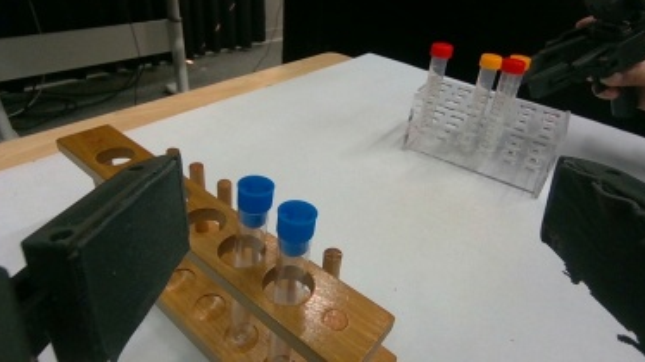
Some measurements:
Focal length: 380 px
(1) Tell me the width of the blue cap @ <297, 211> in the real world. [cm]
Solution: 1.4
(2) Please estimate the real-world length of the blue cap @ <297, 211>, taking its longest visible dimension. [cm]
Solution: 2.2
(3) Compute the norm of the vector from the blue cap @ <297, 211> to the wooden tube rack @ <333, 328>. [cm]
Solution: 4.9
